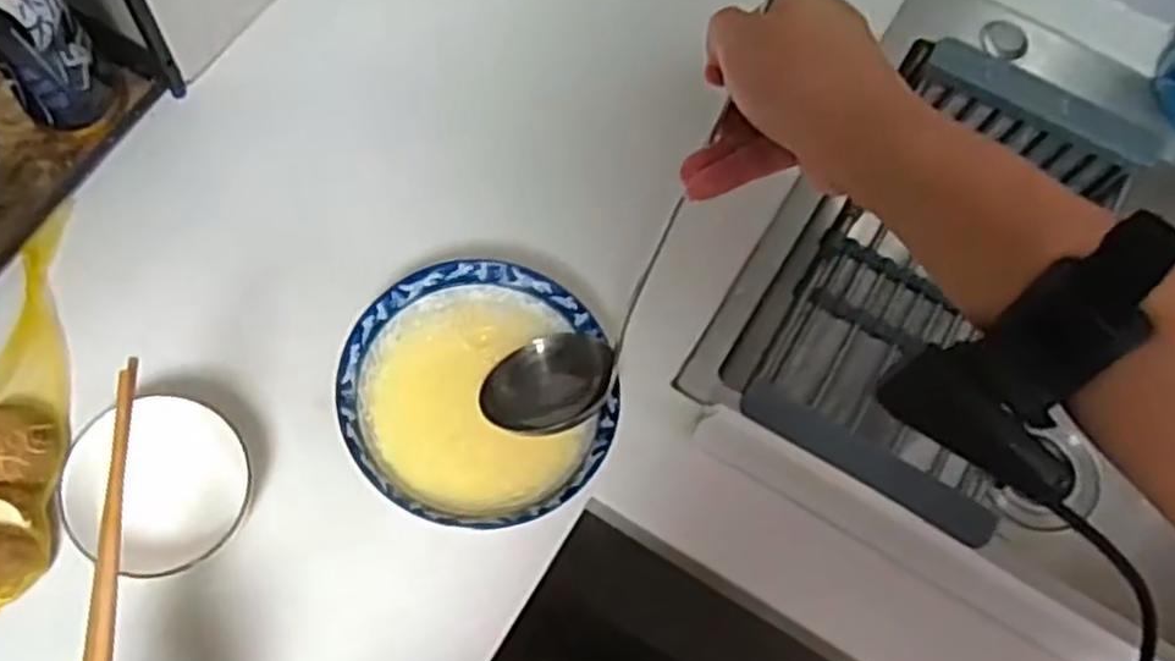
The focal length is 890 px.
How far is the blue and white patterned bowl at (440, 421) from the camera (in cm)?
60.8
